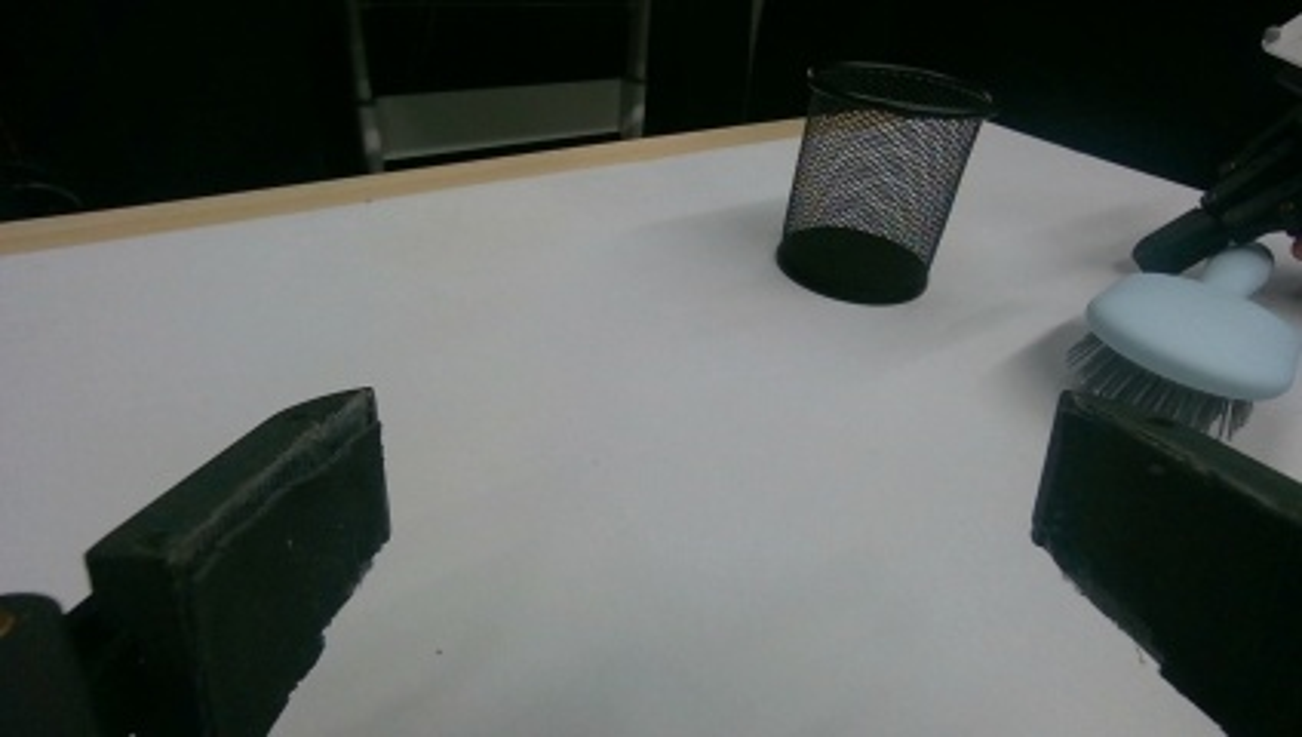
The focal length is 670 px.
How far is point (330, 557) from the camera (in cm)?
7.3
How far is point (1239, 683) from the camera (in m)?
0.063
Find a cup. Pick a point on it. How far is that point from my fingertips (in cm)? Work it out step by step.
Where the fingertips would meet: pixel (708, 412), depth ~ 11.4 cm
Cup: pixel (882, 176), depth ~ 30.7 cm
Forward = object depth - fingertip depth = 30.7 - 11.4 = 19.3 cm
Right of the fingertips ~ 9.7 cm
Down from the fingertips ~ -9.6 cm
Distance = sqrt(forward**2 + right**2 + down**2) = sqrt(19.3**2 + 9.7**2 + (-9.6)**2) = 23.6 cm
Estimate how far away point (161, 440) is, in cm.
22.9
